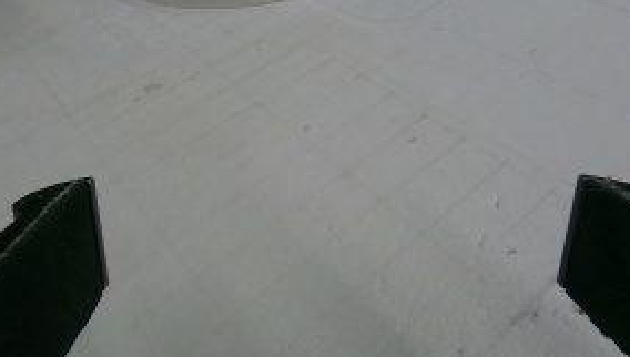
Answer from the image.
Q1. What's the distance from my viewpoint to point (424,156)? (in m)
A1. That's 0.196 metres.

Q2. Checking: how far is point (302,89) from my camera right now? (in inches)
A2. About 8.9 inches.

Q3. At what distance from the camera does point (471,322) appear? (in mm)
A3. 150 millimetres.

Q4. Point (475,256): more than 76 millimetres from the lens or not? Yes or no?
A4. Yes.

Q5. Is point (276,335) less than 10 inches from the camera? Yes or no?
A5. Yes.

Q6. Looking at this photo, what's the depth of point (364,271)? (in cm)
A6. It's about 16.3 centimetres away.

